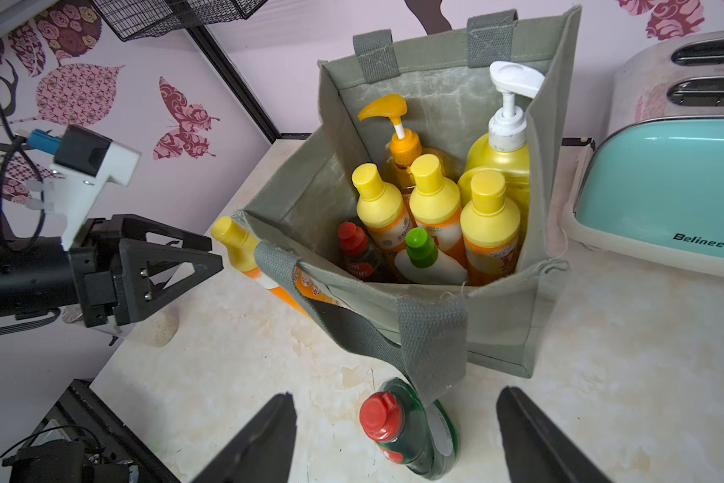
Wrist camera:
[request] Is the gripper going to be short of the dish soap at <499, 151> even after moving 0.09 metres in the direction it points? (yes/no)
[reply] yes
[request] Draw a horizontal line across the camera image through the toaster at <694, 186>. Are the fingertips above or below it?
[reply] below
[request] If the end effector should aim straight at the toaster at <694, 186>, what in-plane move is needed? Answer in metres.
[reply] right by 0.303 metres; up by 0.007 metres
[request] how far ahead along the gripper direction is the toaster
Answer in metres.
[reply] 0.227 metres
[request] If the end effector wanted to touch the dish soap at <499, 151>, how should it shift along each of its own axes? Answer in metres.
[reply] right by 0.095 metres; up by 0.041 metres; forward by 0.220 metres
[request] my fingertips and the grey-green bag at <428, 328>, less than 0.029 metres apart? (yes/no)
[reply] no
